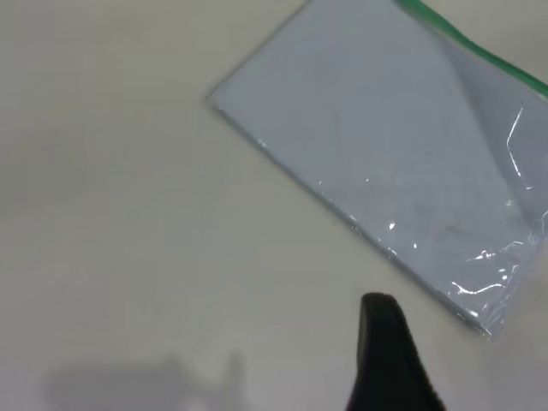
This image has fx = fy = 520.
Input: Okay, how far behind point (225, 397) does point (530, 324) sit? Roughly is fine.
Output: 67 millimeters
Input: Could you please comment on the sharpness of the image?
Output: Slightly soft and blurry.
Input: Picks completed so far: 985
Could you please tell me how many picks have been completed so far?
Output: 985 picks
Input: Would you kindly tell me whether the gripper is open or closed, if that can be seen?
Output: It can't be told from this view.
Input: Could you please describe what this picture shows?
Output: A clear plastic bag with a green strip along one edge and something flat and grey inside lies on a pale surface, with a dark finger-like shape at the bottom of the view.
